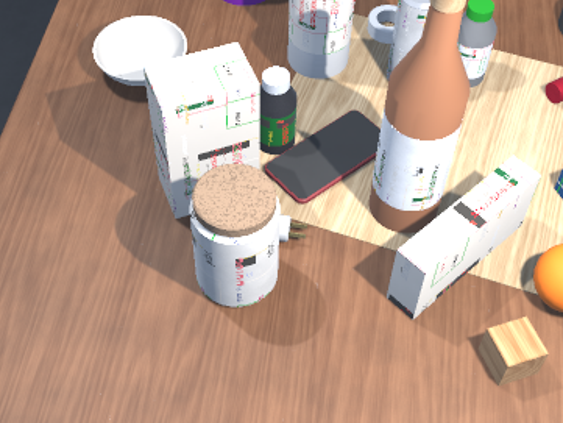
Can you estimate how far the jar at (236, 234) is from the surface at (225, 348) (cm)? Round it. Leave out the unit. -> 14
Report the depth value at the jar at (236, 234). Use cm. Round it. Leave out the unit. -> 81
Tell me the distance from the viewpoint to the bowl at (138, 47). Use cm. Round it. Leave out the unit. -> 112
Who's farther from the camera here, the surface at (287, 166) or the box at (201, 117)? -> surface at (287, 166)
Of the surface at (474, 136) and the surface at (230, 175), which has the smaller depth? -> surface at (230, 175)
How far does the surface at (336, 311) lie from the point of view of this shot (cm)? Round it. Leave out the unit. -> 91
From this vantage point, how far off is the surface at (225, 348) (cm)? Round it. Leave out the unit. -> 88
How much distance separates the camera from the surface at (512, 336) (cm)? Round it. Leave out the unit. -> 84
